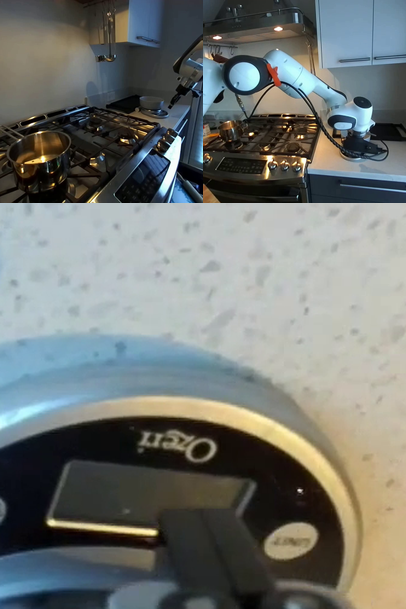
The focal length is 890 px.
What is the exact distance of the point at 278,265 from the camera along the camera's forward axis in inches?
8.63

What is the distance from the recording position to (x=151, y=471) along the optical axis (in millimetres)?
225

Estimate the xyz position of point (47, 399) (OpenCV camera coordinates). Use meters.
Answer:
(-0.037, -0.002, 0.207)

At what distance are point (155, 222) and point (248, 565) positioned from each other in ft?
0.296

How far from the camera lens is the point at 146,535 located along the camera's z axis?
0.788 feet

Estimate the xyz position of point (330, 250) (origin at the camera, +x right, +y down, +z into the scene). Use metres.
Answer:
(0.029, -0.036, 0.221)

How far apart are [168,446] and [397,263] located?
2.73 inches

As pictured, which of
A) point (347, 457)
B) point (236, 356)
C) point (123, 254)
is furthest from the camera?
point (347, 457)

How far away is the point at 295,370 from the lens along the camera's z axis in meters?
0.243

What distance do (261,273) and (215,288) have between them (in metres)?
0.011

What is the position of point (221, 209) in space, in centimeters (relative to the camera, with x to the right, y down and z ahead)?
(0.3, -4.4, 20.5)

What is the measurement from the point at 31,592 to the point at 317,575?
8.6 cm

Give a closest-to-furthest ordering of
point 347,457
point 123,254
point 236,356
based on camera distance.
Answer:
1. point 123,254
2. point 236,356
3. point 347,457

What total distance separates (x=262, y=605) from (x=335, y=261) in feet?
0.373

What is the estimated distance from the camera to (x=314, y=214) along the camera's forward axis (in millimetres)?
213

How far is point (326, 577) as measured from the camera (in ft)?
0.886

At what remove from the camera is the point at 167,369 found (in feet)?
0.743

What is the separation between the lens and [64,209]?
194 millimetres

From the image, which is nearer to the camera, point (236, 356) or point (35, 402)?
point (35, 402)

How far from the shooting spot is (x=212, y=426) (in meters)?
0.222

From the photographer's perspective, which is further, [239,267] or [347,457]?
[347,457]
